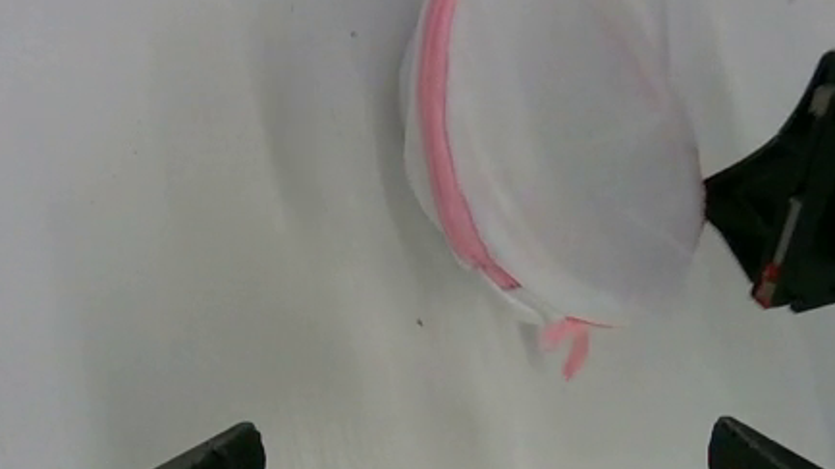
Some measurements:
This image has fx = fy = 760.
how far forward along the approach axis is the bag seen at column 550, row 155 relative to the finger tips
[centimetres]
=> 15.1 cm
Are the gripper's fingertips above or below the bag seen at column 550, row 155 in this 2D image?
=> below
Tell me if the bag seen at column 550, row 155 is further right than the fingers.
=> yes
